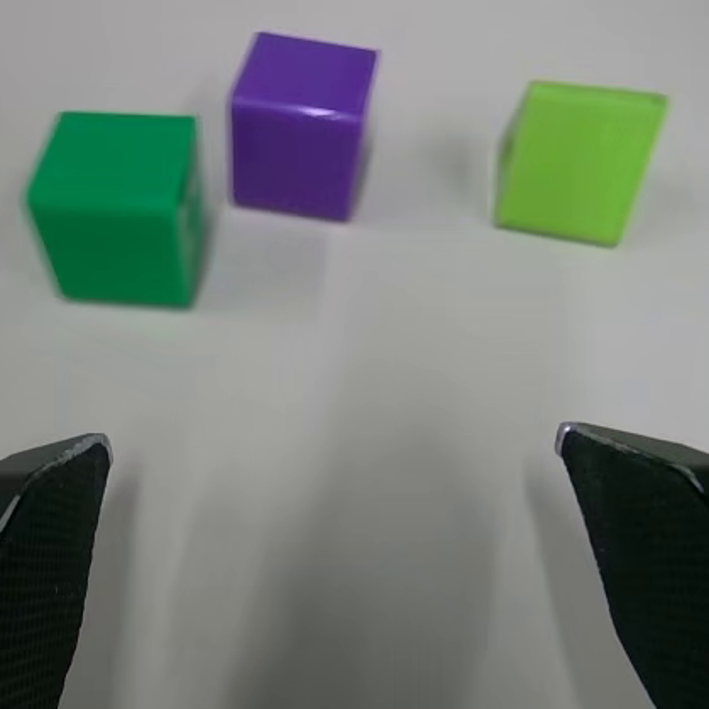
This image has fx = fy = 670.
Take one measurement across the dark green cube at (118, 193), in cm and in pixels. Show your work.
Real size: about 3.8 cm
Edges: (114, 303), (121, 113)
Size in pixels = sqrt((121 - 114)^2 + (303 - 113)^2) = 190 px
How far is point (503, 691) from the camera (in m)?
0.100
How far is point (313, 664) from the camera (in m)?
0.102
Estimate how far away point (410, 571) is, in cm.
11.0
